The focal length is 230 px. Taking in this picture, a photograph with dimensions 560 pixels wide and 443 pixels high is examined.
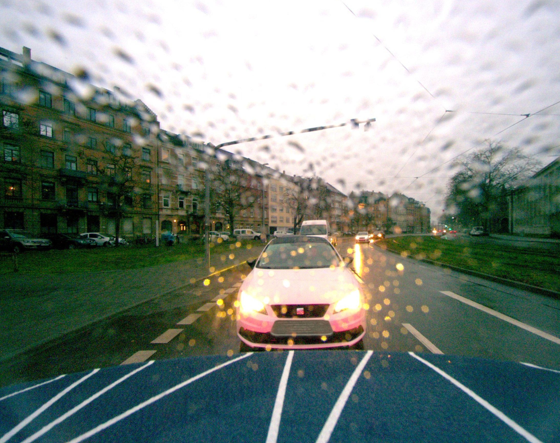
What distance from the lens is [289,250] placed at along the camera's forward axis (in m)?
4.38

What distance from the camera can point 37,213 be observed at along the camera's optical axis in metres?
27.1

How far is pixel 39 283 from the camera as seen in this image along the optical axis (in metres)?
7.63

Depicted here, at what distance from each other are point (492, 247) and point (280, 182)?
50075mm

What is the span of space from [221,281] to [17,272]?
7529 mm

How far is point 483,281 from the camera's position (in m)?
6.33

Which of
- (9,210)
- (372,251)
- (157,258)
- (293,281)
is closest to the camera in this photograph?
(293,281)

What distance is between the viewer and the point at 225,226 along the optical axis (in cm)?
4766

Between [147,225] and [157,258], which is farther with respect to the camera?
[147,225]

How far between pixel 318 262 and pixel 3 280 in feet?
34.5

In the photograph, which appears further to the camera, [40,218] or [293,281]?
[40,218]

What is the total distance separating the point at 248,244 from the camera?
2750 cm

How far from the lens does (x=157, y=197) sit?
3731 centimetres

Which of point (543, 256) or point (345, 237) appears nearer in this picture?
point (543, 256)

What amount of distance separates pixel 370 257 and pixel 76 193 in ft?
114

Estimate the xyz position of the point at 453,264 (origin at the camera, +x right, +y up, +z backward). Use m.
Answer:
(7.22, -1.80, -9.18)

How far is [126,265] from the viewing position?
11644 millimetres

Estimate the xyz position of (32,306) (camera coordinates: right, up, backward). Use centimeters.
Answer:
(-547, -190, -541)

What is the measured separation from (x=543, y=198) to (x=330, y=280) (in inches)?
2495

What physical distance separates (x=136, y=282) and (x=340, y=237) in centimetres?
4571

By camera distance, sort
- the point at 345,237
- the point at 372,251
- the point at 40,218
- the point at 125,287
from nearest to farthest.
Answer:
1. the point at 125,287
2. the point at 372,251
3. the point at 40,218
4. the point at 345,237

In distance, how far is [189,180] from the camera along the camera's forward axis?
137 ft

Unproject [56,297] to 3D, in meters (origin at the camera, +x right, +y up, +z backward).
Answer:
(-5.61, -1.93, -6.11)
